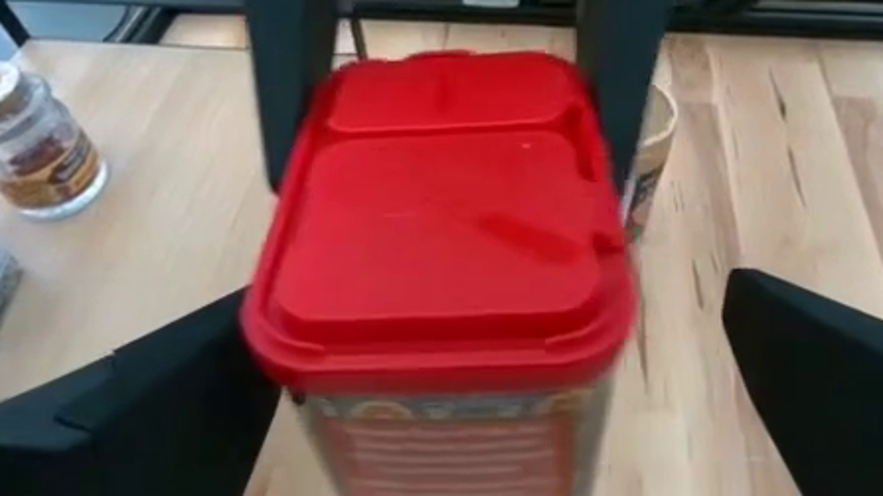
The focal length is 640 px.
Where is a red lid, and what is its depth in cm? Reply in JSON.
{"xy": [443, 285], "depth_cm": 7.0}
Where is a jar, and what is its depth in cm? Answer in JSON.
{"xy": [8, 121], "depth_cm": 23.9}
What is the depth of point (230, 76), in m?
0.328
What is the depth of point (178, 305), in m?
0.246
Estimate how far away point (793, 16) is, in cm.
54.3
